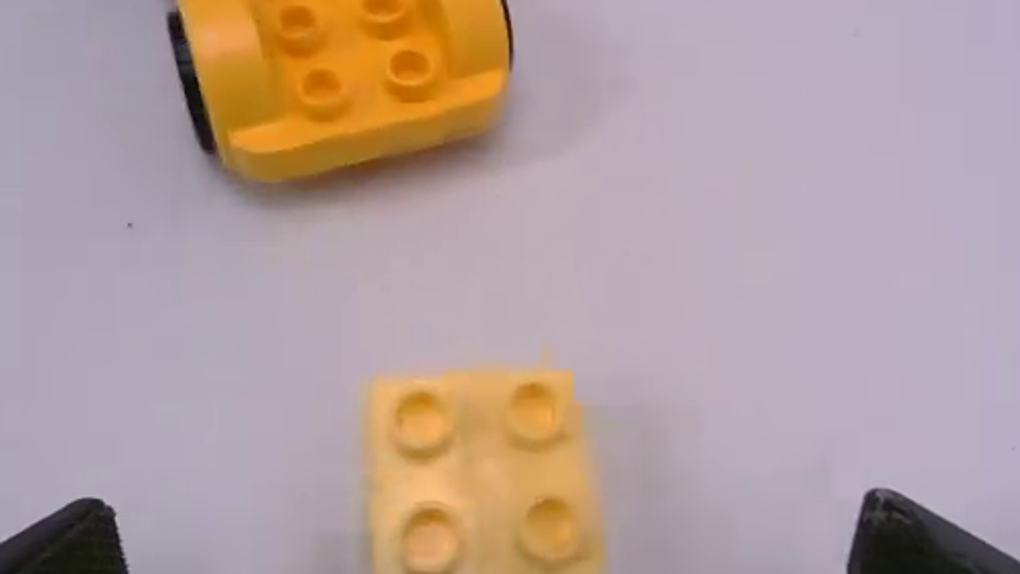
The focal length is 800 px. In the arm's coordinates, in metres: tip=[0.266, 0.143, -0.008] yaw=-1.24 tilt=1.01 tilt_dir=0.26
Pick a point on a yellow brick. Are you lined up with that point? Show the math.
Yellow brick: pixel (487, 546)
Where the gripper would land if lowered straight down: (477, 554)
Offset right in the image ≈ 0.001 m
Offset up in the image ≈ 0.001 m
Image right, in the arm's axes = (cos(yaw), sin(yaw)) = (cos(-1.24), sin(-1.24)) = (0.325, -0.946)
Image up, in the arm's axes = (-sin(yaw), cos(yaw)) = (0.946, 0.325)
Move = offset right × image right + offset up × image up = 0.001 × (0.325, -0.946) + 0.001 × (0.946, 0.325) = (0.001, -0.001) m
New position = tip + move = (0.266, 0.143) + (0.001, -0.001) = (0.267, 0.142) m
Length of the move = √(0.001² + (-0.001)²) = 0.001 m
Lined up (within 0.02 m)? 0.001 < 0.02, so yes
